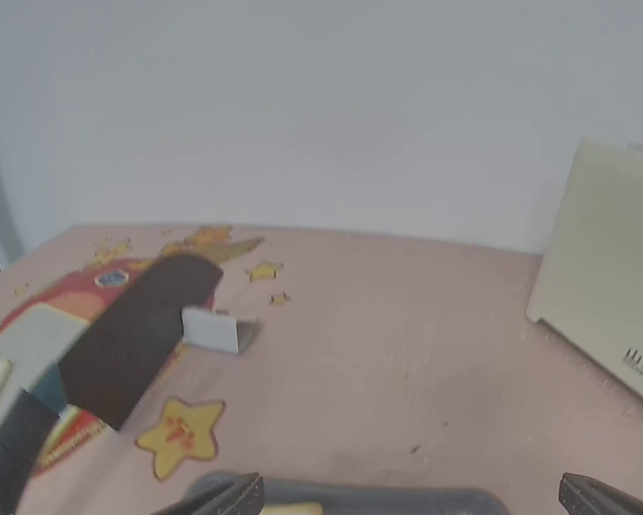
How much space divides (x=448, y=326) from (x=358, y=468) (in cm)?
14.5

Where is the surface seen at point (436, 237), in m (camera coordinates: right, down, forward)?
(0.154, -0.030, 0.414)

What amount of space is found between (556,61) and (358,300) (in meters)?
0.345

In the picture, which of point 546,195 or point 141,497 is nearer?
point 141,497

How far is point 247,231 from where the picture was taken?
1.613 ft

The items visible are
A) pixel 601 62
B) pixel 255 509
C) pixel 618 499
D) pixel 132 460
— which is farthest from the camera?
pixel 601 62

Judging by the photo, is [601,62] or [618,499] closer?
[618,499]

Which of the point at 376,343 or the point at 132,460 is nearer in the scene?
the point at 132,460

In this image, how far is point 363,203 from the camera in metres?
0.435

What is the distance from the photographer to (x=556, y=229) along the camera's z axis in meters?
0.206

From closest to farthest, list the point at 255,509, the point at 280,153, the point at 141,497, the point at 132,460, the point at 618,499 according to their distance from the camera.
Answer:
the point at 618,499, the point at 255,509, the point at 141,497, the point at 132,460, the point at 280,153

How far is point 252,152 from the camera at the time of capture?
18.44 inches

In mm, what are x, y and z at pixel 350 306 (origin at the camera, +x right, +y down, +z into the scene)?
(26, 44, 286)

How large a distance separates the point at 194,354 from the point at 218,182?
1.078ft

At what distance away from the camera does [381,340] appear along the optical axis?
0.240m

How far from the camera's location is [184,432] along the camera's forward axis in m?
0.181

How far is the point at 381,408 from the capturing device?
18.1 cm

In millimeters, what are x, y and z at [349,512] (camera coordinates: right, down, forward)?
(7, 118, 120)

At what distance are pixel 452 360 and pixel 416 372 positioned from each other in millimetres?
31

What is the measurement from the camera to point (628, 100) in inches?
9.72

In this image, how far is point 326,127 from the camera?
1.359ft

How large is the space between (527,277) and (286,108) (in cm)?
37.2

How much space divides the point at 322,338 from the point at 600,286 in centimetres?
21.7
